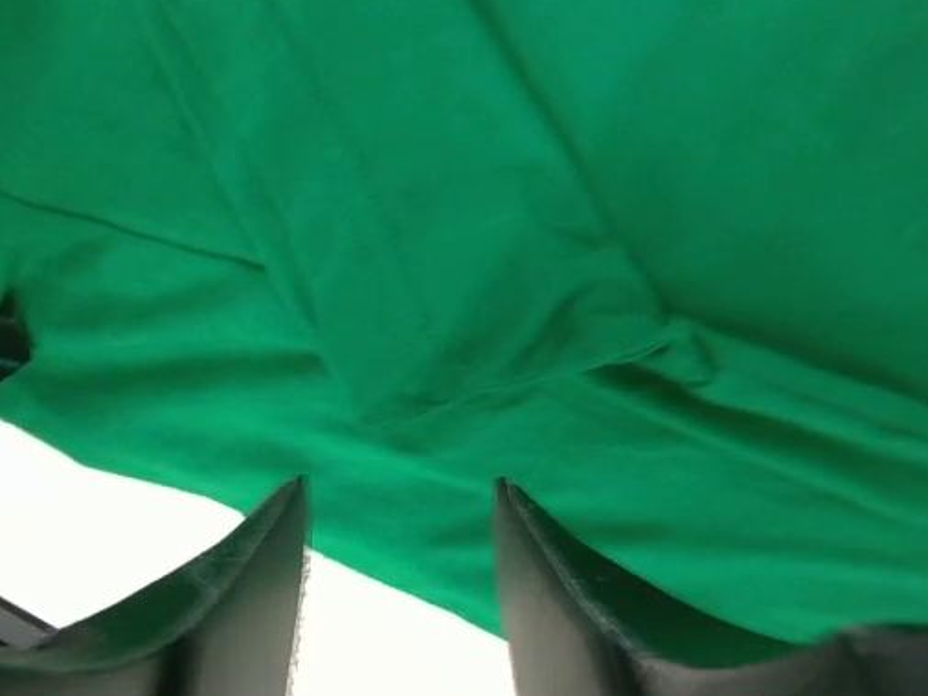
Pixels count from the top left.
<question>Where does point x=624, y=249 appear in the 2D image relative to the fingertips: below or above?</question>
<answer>above</answer>
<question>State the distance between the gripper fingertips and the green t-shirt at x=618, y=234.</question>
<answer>7.4 centimeters</answer>
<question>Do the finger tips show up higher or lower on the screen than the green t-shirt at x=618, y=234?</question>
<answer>lower</answer>
